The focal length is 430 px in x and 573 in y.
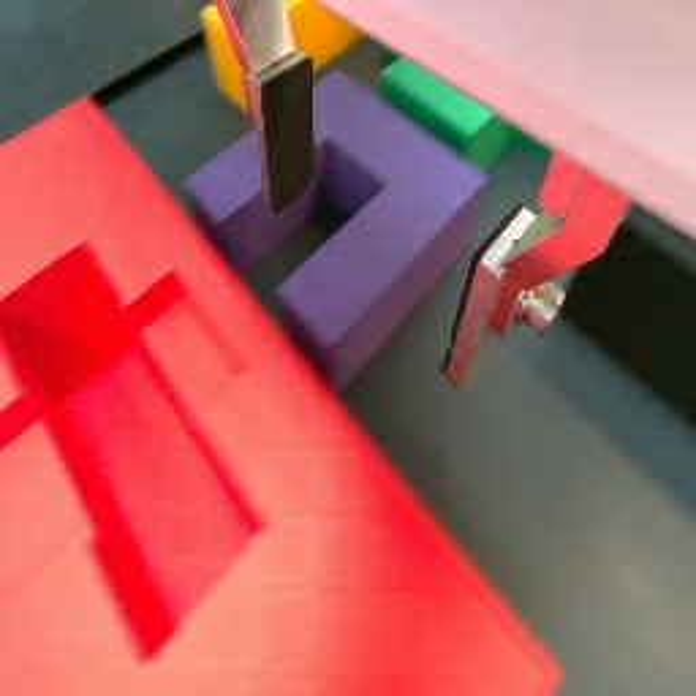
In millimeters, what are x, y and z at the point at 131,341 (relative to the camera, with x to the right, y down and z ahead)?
(-91, -3, 185)

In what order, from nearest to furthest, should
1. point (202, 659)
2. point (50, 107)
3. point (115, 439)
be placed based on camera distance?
point (202, 659) → point (115, 439) → point (50, 107)

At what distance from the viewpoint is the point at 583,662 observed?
138 millimetres

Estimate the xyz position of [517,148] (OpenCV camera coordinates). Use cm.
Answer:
(10.5, -9.0, 24.9)

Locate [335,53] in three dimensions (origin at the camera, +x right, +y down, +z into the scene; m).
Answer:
(-0.003, -0.155, 0.294)

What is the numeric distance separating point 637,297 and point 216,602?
0.17 meters

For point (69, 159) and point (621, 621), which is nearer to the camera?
point (621, 621)

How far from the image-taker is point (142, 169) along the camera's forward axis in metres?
0.16

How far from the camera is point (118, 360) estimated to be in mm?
182

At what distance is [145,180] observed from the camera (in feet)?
0.53

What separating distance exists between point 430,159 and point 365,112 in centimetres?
4.2

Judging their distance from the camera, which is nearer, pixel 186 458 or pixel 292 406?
pixel 292 406

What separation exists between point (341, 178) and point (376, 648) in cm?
16.9

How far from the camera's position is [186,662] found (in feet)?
0.30

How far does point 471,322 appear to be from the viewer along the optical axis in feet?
0.40

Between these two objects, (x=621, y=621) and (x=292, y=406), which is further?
(x=621, y=621)

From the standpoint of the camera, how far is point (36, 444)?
4.97 inches

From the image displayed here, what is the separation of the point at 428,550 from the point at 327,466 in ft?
0.10

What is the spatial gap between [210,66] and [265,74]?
0.584ft

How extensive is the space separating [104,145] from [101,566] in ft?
0.42

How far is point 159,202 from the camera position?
0.510 feet

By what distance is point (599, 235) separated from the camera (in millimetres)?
89

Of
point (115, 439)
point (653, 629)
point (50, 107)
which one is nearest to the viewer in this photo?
point (653, 629)
